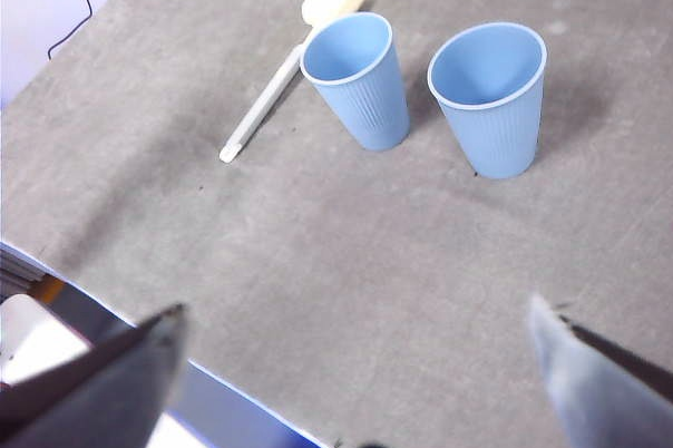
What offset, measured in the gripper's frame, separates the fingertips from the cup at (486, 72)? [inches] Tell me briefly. Head 3.9 inches to the right, 1.5 inches up and 12.1 inches forward.
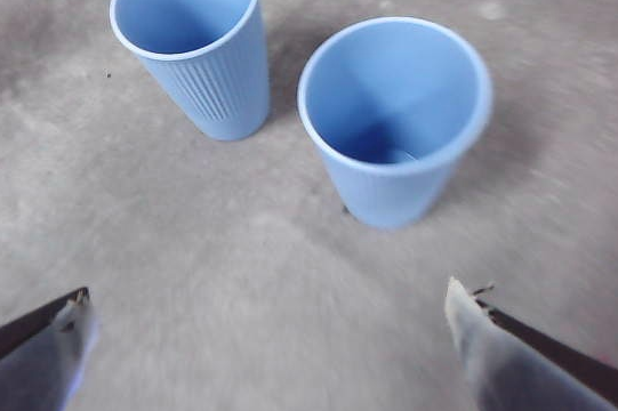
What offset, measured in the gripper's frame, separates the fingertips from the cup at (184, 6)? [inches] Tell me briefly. Head 2.2 inches to the left, 2.8 inches up and 8.8 inches forward.
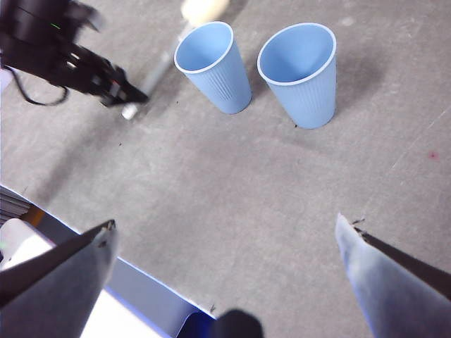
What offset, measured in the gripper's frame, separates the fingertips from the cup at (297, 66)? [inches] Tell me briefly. Head 3.2 inches to the right, 1.9 inches up and 11.6 inches forward.
